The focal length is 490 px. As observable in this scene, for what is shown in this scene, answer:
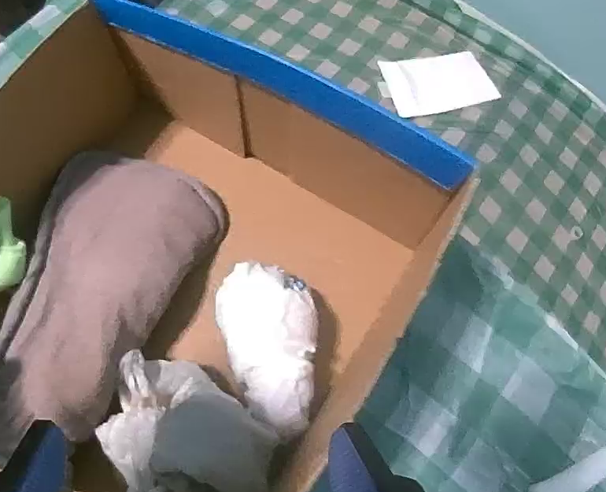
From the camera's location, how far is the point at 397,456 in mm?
262

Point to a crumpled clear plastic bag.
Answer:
(141,397)

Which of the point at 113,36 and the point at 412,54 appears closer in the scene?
the point at 113,36

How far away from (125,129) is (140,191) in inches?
2.83

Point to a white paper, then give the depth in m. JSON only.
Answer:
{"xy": [440, 84], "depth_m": 0.768}

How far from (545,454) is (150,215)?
29.0cm

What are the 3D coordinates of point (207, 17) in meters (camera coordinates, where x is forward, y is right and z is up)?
(0.805, -0.152, 0.419)

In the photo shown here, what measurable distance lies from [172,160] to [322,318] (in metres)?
0.145

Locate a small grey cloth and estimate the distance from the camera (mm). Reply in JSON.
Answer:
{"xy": [216, 445], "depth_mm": 194}

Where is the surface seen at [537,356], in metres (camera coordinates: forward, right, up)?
(0.286, 0.157, -0.065)

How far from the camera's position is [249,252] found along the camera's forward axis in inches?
11.70

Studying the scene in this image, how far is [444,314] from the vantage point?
0.292 meters

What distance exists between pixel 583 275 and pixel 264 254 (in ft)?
1.988

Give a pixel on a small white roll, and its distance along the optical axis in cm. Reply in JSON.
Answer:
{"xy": [574, 482], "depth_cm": 24.9}

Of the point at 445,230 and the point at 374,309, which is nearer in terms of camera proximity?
the point at 445,230

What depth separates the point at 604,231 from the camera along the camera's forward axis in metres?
0.703

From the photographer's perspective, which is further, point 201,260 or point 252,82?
point 201,260

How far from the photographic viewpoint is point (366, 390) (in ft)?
0.531

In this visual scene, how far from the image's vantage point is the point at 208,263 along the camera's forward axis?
0.963 feet

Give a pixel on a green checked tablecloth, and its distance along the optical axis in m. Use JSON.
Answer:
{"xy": [570, 271], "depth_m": 0.674}

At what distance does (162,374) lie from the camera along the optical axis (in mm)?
247

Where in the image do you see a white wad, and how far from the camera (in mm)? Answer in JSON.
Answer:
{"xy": [271, 342], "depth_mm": 239}

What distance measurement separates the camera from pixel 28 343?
0.228 metres
